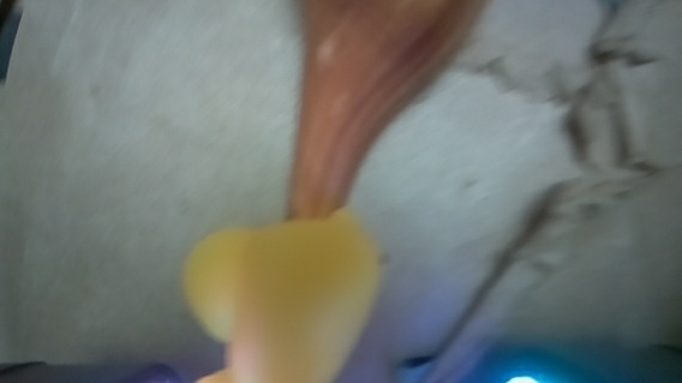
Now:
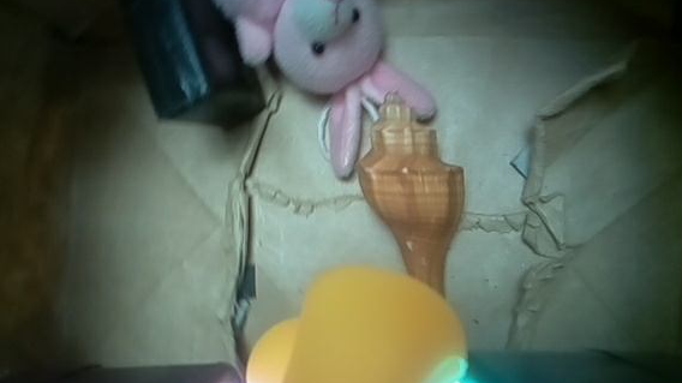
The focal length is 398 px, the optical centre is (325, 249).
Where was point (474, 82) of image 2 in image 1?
out of view
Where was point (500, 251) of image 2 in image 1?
[520, 134]
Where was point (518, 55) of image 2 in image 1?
out of view
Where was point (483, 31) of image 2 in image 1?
out of view
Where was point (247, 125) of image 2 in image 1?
out of view
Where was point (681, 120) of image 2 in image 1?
out of view
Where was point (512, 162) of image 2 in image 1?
out of view
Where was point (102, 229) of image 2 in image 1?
out of view
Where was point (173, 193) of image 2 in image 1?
out of view
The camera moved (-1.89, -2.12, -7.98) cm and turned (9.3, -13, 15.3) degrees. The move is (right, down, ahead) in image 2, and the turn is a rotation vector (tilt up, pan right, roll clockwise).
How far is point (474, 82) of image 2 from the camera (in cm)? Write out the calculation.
Match in image 1: out of view, so can't triangulate
Depth by eye ≈ 14.3 cm
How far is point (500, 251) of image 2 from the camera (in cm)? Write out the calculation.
Match in image 1: (520, 134)
Lens distortion: small
Without the rotation = (520, 134) rotated by (-9.3, 13, -15.3) degrees = (599, 126)
Parallax in y = 126 - 251 = -125 px
Pixels from centre = 126 - 249 = -123 px
Depth = (focal length × move down - pixels from centre × move ahead) / parallax = (398 × (-2.12) - (-123) × (-7.98)) / (-125) = (-843.76 - 981.54) / (-125) = -1825.3 / (-125) = 14.6 cm
